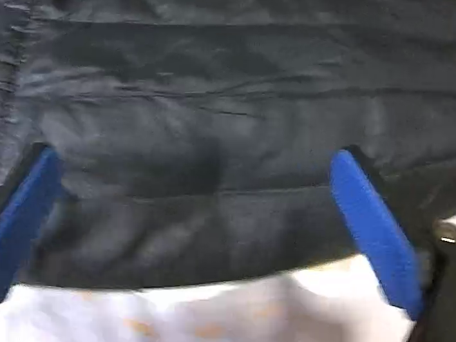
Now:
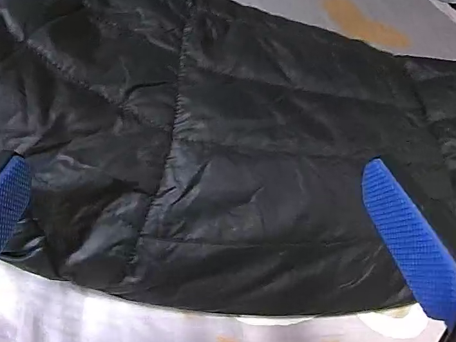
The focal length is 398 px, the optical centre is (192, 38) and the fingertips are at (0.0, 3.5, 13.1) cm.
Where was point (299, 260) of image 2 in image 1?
[169, 217]
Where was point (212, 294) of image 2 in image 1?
[84, 266]
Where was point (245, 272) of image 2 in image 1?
[105, 236]
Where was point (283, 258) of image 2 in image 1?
[148, 216]
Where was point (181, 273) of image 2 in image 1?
[43, 244]
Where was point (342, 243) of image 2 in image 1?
[227, 192]
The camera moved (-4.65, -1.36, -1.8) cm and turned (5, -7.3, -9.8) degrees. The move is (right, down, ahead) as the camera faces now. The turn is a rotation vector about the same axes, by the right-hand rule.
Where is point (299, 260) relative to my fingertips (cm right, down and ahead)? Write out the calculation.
In image 1: (169, 217)
Lens distortion: too large to triangulate
Depth by eye ≈ 15.2 cm
Right of the camera ≈ 4.7 cm
Down from the camera ≈ 9.8 cm
From the fingertips = (right, down, depth) - fingertips = (4.7, 9.8, 15.2) - (0.0, 3.5, 13.1) = (4.7, 6.3, 2.1) cm
Between the fingers? no
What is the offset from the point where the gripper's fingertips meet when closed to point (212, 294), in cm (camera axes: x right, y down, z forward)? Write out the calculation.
In image 1: (84, 266)
Lens distortion: too large to triangulate
Depth by eye ≈ 14.6 cm
Right of the camera ≈ 0.9 cm
Down from the camera ≈ 11.1 cm
From the fingertips = (right, down, depth) - fingertips = (0.9, 11.1, 14.6) - (0.0, 3.5, 13.1) = (0.9, 7.6, 1.5) cm
Between the fingers? no
